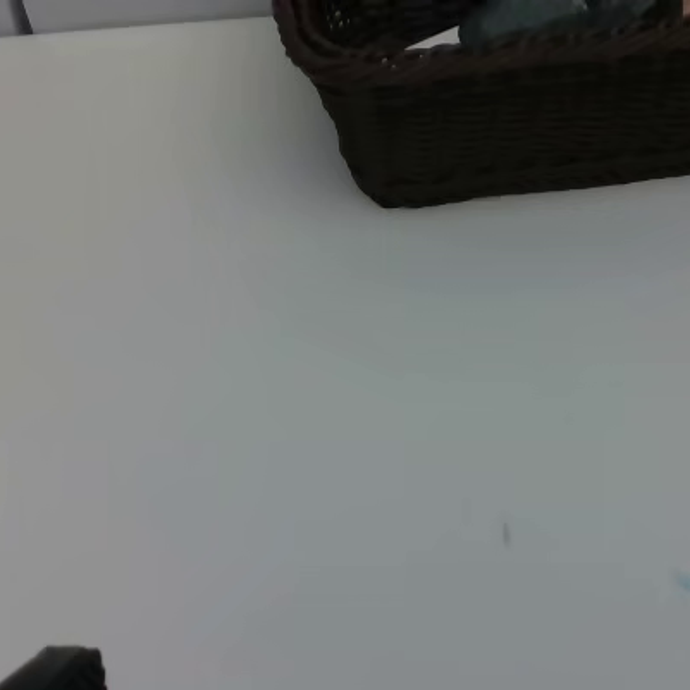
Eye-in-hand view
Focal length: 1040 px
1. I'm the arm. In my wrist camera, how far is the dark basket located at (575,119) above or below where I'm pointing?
That's 1.7 cm up, gripper frame.
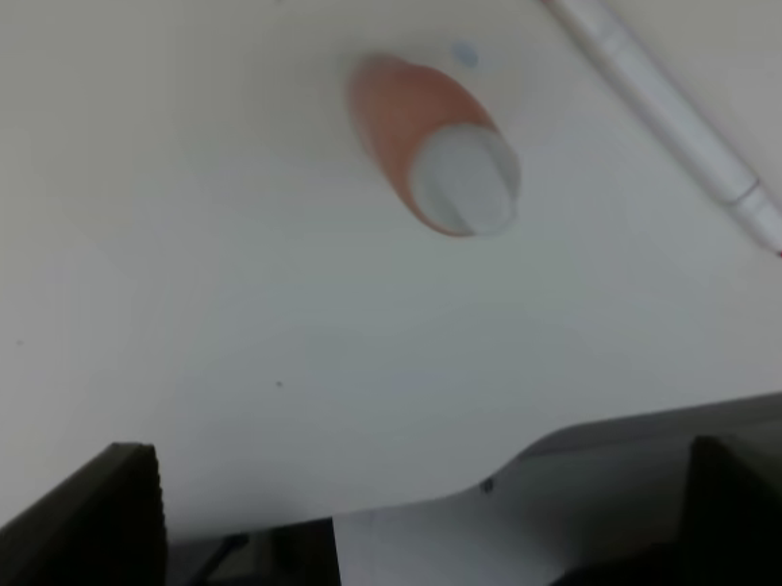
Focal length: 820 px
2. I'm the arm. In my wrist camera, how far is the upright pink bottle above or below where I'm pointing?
That's 0.4 cm up, gripper frame.
